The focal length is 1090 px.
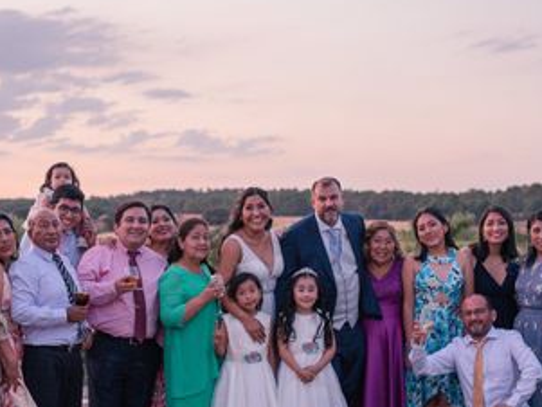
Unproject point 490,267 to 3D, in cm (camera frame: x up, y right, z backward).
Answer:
(-46, 155, -784)

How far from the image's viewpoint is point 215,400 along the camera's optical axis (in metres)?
7.26

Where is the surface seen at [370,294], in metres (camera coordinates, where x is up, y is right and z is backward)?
(-0.64, 0.69, -7.69)

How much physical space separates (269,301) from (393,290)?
905 mm

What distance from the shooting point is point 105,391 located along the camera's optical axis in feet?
23.2

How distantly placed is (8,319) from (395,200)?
46583 mm

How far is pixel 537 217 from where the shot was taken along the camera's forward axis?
762 cm

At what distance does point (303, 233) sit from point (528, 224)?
5.15ft

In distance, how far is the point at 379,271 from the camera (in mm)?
7817

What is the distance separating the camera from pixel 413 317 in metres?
7.77

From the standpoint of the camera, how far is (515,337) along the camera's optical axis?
7.42 m

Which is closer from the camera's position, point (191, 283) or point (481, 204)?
point (191, 283)

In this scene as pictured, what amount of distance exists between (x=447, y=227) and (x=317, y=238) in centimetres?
95

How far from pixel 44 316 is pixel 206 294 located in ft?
3.65

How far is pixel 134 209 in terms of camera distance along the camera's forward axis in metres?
7.29

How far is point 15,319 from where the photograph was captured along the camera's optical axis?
653 centimetres

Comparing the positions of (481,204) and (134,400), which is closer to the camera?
(134,400)

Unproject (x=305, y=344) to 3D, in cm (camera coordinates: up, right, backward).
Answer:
(-96, 23, -740)

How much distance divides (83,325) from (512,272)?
9.95ft

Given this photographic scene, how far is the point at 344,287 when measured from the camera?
25.0 ft
